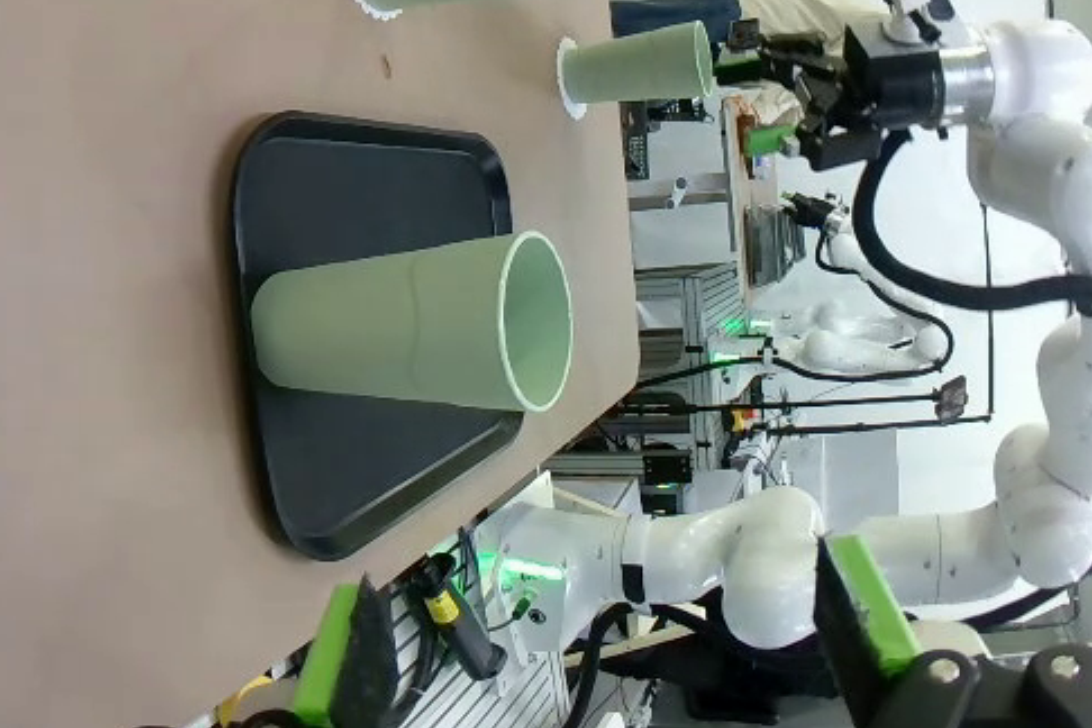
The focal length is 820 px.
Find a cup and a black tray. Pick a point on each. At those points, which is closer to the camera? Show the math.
Cup: pixel (466, 324), depth ≈ 35.3 cm
Black tray: pixel (331, 189), depth ≈ 49.4 cm
Compare the depths: 35.3 < 49.4
Closer to the camera: cup
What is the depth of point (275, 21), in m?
0.442
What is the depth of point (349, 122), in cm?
48.9
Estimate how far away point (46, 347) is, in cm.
28.1
